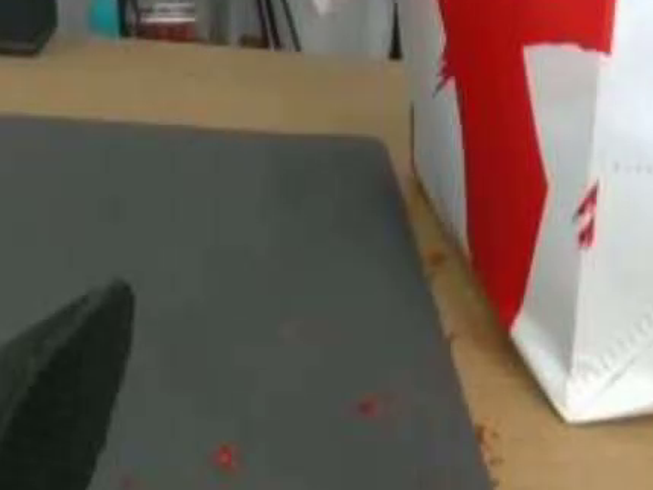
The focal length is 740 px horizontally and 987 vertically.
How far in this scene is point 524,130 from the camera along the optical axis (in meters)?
0.331

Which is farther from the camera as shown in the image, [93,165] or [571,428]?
[93,165]

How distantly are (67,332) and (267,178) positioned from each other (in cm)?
46.0

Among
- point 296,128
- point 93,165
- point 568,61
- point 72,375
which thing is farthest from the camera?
point 296,128

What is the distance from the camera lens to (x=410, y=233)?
49.6cm

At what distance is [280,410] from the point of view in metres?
0.334

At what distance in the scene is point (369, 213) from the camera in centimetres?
52.0

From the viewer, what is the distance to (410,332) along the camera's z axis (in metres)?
0.394

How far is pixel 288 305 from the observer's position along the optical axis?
1.340ft

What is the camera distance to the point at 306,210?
518 millimetres

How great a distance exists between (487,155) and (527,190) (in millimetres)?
27

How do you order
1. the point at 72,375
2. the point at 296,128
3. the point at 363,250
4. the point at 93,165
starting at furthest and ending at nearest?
the point at 296,128
the point at 93,165
the point at 363,250
the point at 72,375

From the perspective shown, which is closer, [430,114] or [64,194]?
[430,114]

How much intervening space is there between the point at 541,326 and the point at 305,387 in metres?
0.112

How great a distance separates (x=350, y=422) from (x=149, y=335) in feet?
0.368

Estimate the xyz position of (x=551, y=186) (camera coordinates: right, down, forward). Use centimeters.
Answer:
(10.0, -1.9, 32.5)

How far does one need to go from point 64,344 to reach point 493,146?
0.276 meters

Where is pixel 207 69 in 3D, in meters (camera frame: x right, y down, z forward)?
(-0.123, -0.137, 0.808)

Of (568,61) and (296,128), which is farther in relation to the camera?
(296,128)

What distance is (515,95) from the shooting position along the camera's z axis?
33.2cm

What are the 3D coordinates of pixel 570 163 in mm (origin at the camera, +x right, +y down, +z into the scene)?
(105, -26, 316)

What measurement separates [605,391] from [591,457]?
0.025m

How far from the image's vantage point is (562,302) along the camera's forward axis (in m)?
0.329
